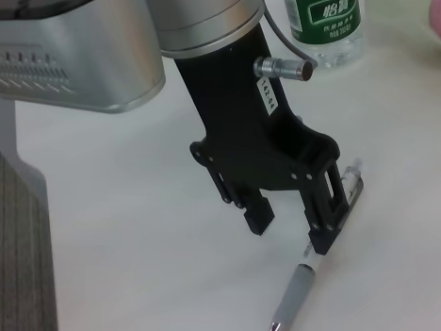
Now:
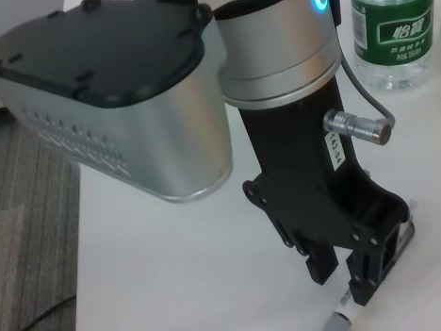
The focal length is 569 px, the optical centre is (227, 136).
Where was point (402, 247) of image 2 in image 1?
[354, 200]
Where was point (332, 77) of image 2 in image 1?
[256, 25]
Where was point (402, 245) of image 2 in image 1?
[354, 198]
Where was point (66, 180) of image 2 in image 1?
[35, 220]
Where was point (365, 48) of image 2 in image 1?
[300, 30]
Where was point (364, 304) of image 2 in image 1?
[324, 253]
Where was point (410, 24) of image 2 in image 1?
[337, 2]
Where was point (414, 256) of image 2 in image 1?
[365, 207]
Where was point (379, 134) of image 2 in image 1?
[301, 71]
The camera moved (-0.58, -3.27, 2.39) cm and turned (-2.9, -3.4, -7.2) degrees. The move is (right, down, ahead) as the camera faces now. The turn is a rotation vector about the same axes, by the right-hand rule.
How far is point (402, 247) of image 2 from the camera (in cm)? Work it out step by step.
Same point in image 1: (354, 200)
Lens distortion: small
With the camera's turn undone = (354, 200) rotated by (2.9, 3.4, 7.2) degrees = (382, 189)
Parallax in y = 189 - 247 = -58 px
Pixels from centre = 189 - 136 = 53 px
Depth = (focal length · move down - pixels from centre · move ahead) / parallax = (569 · (-3.27) - 53 · 2.39) / (-58) = (-1860.63 - 126.67) / (-58) = -1987.3 / (-58) = 34.3 cm
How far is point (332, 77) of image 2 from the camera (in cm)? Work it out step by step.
Same point in image 1: (256, 25)
Lens distortion: small
With the camera's turn undone = (256, 25) rotated by (2.9, 3.4, 7.2) degrees = (306, 1)
Parallax in y = 1 - 77 = -76 px
Pixels from centre = 1 - 136 = -135 px
Depth = (focal length · move down - pixels from centre · move ahead) / parallax = (569 · (-3.27) - (-135) · 2.39) / (-76) = (-1860.63 - (-322.65)) / (-76) = -1537.98 / (-76) = 20.2 cm
